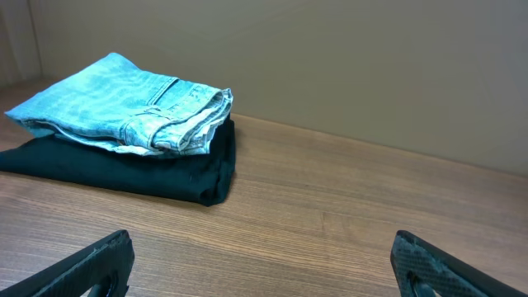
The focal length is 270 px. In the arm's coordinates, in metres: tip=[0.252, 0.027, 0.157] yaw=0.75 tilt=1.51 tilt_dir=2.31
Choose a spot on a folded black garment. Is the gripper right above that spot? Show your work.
Folded black garment: pixel (166, 176)
Going straight down, the gripper lands: below the picture
Offset right in the picture ≈ -0.094 m
Offset up in the picture ≈ 0.205 m
Picture right, in the arm's axes = (cos(yaw), sin(yaw)) = (cos(0.75), sin(0.75)) = (0.732, 0.682)
Picture up, in the arm's axes = (-sin(yaw), cos(yaw)) = (-0.682, 0.732)
Move = offset right * picture right + offset up * picture up = -0.094 * (0.732, 0.682) + 0.205 * (-0.682, 0.732) = (-0.209, 0.086) m
New position = tip + move = (0.252, 0.027) + (-0.209, 0.086) = (0.043, 0.113) m
Length of the move = sqrt((-0.209)^2 + 0.086^2) = 0.226 m
Lined up (within 0.02 m)? 0.226 >= 0.02, so no
